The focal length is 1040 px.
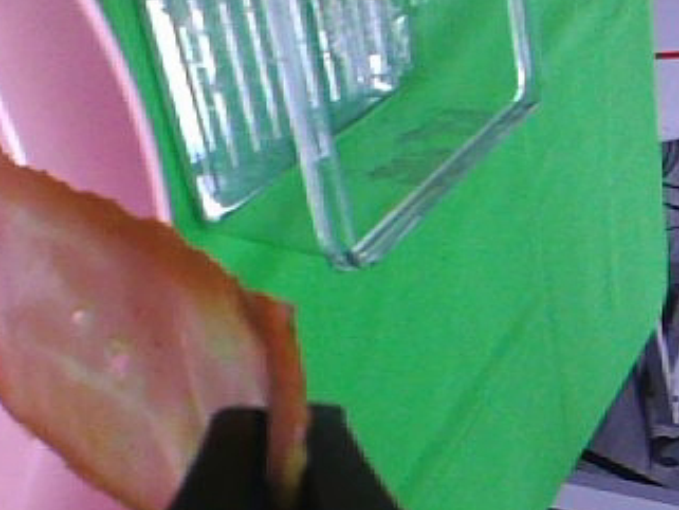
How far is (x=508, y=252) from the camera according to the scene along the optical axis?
458mm

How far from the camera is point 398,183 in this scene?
0.291 metres

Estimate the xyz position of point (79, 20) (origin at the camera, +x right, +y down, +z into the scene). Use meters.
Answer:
(-0.049, -0.044, 0.193)

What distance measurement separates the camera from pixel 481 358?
17.30 inches

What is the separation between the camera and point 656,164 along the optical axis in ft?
2.114

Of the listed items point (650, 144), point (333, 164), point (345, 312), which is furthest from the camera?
point (650, 144)

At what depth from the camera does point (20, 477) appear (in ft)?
0.700

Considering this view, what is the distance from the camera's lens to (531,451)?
0.494m

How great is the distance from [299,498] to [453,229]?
0.319 metres

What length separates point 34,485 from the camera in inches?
8.45

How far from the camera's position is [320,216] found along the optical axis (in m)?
0.243

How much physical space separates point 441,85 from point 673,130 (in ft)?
5.041

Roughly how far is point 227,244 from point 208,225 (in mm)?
11

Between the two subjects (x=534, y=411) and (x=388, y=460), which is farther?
(x=534, y=411)

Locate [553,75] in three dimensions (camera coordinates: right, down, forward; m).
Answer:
(0.100, -0.085, 0.495)

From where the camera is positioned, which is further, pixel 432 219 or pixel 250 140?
pixel 432 219

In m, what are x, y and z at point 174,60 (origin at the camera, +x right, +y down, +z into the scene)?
(-0.042, -0.049, 0.261)

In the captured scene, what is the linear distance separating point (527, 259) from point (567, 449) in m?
0.114

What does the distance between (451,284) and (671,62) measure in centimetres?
149.5

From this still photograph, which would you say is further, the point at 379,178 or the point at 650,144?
the point at 650,144

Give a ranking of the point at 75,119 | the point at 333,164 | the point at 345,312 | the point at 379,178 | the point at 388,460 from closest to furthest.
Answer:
the point at 75,119
the point at 333,164
the point at 379,178
the point at 345,312
the point at 388,460

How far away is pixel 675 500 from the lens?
74.59 inches

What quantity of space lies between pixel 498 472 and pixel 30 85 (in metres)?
0.318
